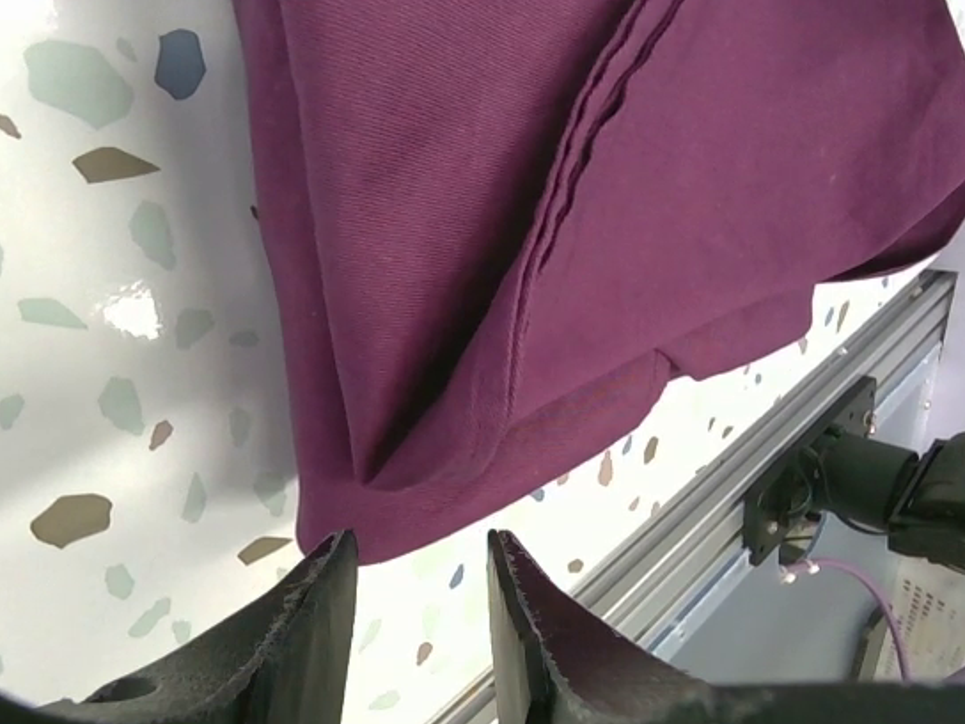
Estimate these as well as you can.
In this wrist-cam shot, is the purple cloth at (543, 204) on the left or the right side of the fingers?
1) right
2) left
=> 1
From the fingertips, how far forward (along the gripper axis) is the purple cloth?
1) 1.3 inches
2) 2.2 inches
=> 2
